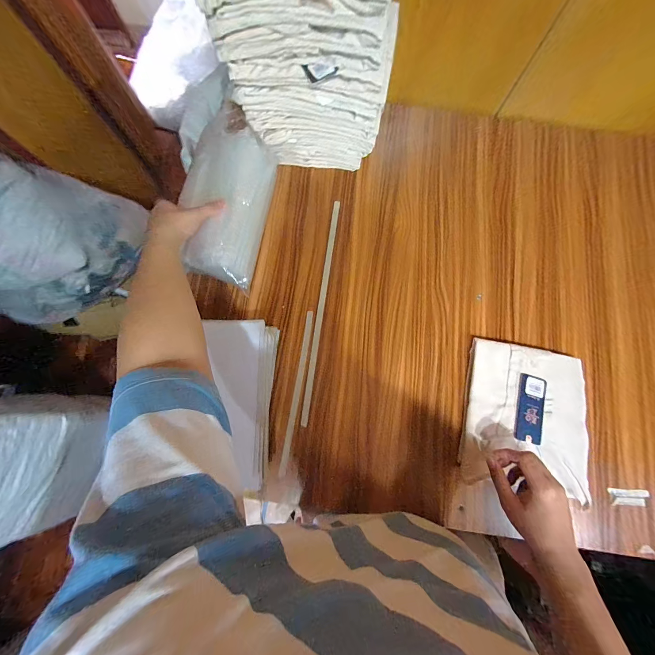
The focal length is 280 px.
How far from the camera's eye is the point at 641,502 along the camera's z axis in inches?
20.61

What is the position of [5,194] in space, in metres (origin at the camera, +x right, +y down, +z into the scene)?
(-0.916, -0.378, 0.808)

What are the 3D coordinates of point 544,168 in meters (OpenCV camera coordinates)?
(0.500, -0.367, 0.655)

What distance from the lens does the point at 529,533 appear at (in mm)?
391

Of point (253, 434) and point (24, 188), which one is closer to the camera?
point (253, 434)

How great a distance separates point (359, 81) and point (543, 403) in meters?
0.649

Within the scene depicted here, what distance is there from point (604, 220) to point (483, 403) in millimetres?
513

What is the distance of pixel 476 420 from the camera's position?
20.96 inches

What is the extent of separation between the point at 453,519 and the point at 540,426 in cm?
23.3

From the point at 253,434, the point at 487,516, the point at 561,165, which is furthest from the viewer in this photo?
the point at 561,165

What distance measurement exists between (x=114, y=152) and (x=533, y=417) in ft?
5.907

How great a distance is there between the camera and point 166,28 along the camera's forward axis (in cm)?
144.3

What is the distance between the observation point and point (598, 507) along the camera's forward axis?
0.521 metres

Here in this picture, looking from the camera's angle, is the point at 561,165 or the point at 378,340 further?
the point at 561,165

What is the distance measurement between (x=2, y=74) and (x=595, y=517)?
1.843 m

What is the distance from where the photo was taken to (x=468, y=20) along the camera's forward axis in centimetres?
57.2

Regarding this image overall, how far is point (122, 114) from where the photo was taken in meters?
1.293

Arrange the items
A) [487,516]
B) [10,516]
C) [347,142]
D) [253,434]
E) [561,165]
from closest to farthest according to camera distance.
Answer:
[253,434] → [487,516] → [347,142] → [561,165] → [10,516]

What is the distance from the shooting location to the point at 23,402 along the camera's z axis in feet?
3.022

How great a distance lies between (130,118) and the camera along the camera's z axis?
4.413 ft

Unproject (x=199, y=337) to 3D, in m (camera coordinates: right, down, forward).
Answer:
(-0.155, 0.012, 0.345)

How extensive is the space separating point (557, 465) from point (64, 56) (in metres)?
1.877

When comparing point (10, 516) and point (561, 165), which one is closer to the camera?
point (561, 165)
